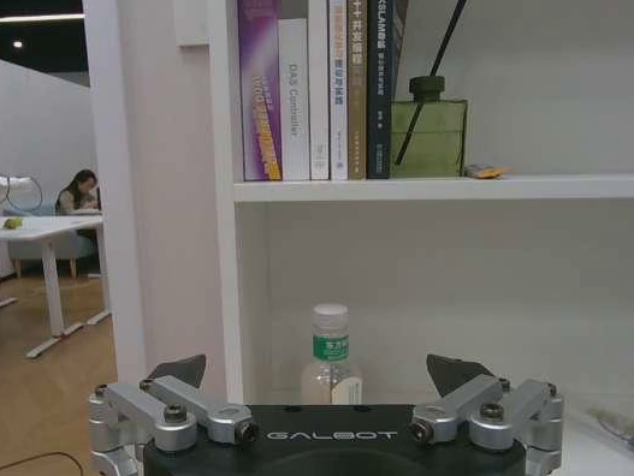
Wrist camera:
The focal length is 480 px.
### Is it the case that the spot at pixel [61, 262] is closer to the camera than the spot at pixel [43, 415]? Reply YES or NO.
NO

### How far away from the viewer does the spot at pixel [584, 396] sit? A rough figure will do.
The spot at pixel [584, 396] sits about 0.7 meters away.

### Which of the two, the spot at pixel [420, 130] or the spot at pixel [4, 415], is further from the camera?
Farther: the spot at pixel [4, 415]

### Estimate depth: the spot at pixel [375, 245]. A rough figure will do.
0.7 meters from the camera.

